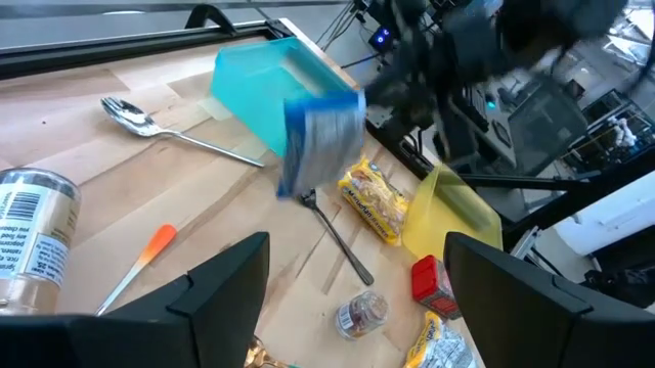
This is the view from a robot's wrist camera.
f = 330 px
Imagine a barrier running down the left edge of the frame. Which would be nearer to it sideways, the small can near (x=39, y=194) or the yellow ramen pack near (x=374, y=197)?
the small can

If the small can near (x=39, y=194) started tipping sideways toward the packet near (x=440, y=351), which side of the small can near (x=39, y=194), left or right as the camera sees it, would need a brace?
right

If the items were numbered upward starting from the bottom of the picture, which of the yellow ramen pack near (x=374, y=197) or the small jar near (x=362, y=313) gets the smaller number?
the small jar

Is the right half of the image free of the orange-handled utensil near (x=167, y=231)?
yes

If the yellow ramen pack near (x=374, y=197) slid steadily leftward across the picture while the orange-handled utensil near (x=167, y=231) stayed put, would their side-to-side gap shrink at first?
yes

Which way does the packet near (x=440, y=351) travel if it's shoved outward, away from the photo's middle, right or left?
right

